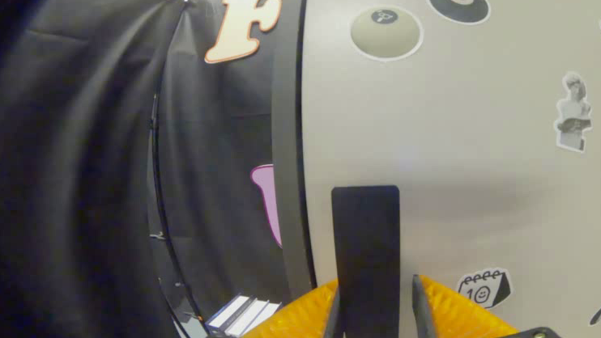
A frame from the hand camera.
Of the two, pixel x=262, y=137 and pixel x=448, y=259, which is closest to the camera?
pixel x=448, y=259
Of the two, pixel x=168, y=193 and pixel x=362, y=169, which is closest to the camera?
pixel x=362, y=169
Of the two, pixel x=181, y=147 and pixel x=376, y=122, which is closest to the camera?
pixel x=376, y=122
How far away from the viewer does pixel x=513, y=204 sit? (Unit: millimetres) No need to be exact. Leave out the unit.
119
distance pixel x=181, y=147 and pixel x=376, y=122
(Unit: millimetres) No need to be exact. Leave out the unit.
734
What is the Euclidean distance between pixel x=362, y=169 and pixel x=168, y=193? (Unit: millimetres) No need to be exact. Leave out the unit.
763
